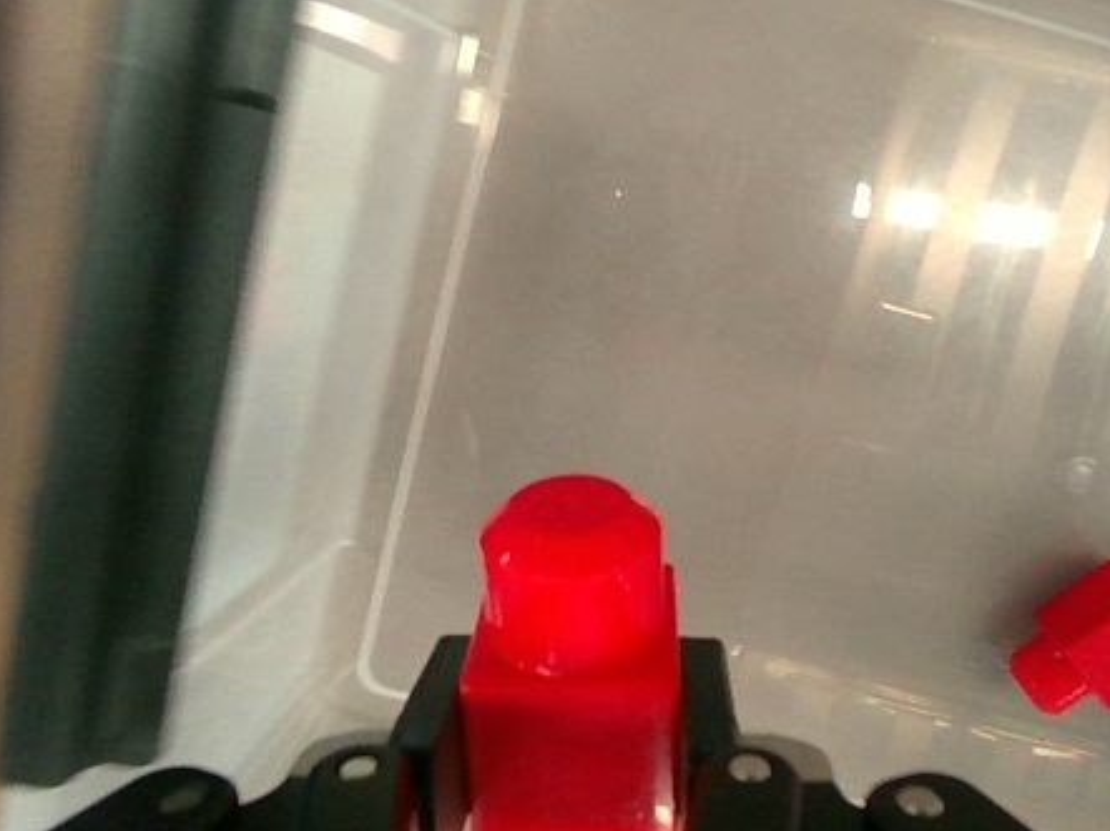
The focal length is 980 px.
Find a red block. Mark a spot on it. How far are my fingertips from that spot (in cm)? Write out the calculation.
Where the fingertips would meet: pixel (577, 732), depth ≈ 16.4 cm
Red block: pixel (571, 674), depth ≈ 13.4 cm
Ahead = object depth - fingertip depth = 13.4 - 16.4 = -3.0 cm
Right of the fingertips ≈ 0.1 cm
Down from the fingertips ≈ -2.0 cm
Straight-line distance = √(ahead² + right² + down²) = √((-3.0)² + 0.1² + (-2.0)²) = 3.6 cm
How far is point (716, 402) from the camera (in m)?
0.36
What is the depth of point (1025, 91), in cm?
34.2
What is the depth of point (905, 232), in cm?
35.1
